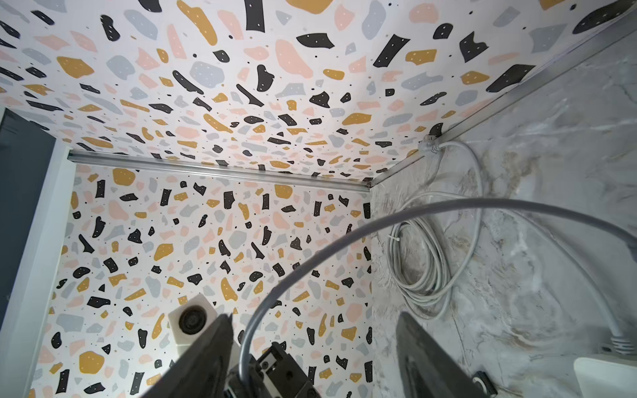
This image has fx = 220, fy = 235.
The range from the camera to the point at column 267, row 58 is 0.33 metres.
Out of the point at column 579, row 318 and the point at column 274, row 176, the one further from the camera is the point at column 274, row 176.
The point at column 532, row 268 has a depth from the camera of 0.30 metres.
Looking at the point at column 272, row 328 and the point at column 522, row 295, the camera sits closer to the point at column 522, row 295.
